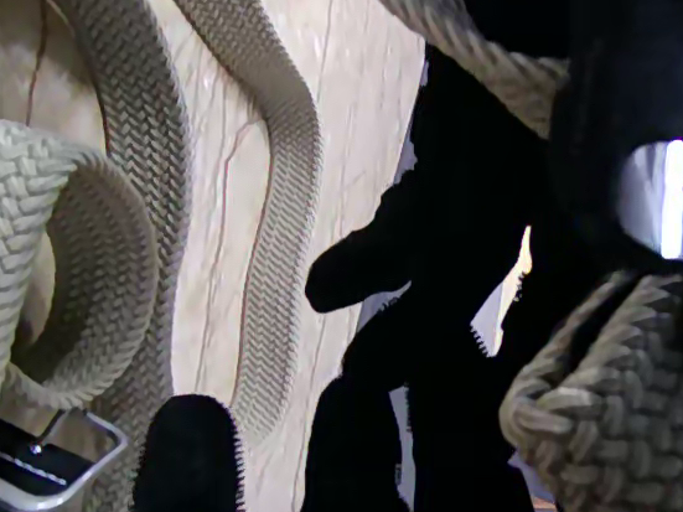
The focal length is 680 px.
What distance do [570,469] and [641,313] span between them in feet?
0.078

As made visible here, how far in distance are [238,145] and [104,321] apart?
0.541ft

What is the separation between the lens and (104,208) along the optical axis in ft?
0.695

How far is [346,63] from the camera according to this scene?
21.14 inches

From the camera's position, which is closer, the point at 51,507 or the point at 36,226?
the point at 36,226

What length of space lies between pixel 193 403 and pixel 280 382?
0.238m

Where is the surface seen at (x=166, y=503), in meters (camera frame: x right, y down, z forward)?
(-0.028, 0.041, 0.116)

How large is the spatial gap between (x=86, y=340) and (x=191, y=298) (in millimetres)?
104

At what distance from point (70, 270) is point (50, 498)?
0.068m

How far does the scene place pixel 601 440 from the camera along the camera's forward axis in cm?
8.4

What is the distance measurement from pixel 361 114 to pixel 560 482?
50.5 cm

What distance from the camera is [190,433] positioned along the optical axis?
0.422 ft

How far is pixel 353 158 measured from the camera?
553 millimetres

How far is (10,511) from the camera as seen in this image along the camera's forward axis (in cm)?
20.0

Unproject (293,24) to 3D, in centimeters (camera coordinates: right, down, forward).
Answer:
(-2.6, -14.0, 44.2)

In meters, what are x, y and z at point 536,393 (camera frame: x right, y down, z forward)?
(0.027, 0.019, 0.091)

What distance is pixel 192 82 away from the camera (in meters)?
0.338

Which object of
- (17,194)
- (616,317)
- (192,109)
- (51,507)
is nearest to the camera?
(616,317)

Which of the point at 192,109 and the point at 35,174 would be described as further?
the point at 192,109

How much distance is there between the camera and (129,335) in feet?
0.765

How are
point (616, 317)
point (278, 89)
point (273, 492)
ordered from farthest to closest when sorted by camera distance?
point (273, 492)
point (278, 89)
point (616, 317)

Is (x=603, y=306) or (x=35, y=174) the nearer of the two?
(x=603, y=306)

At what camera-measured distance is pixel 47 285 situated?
235mm
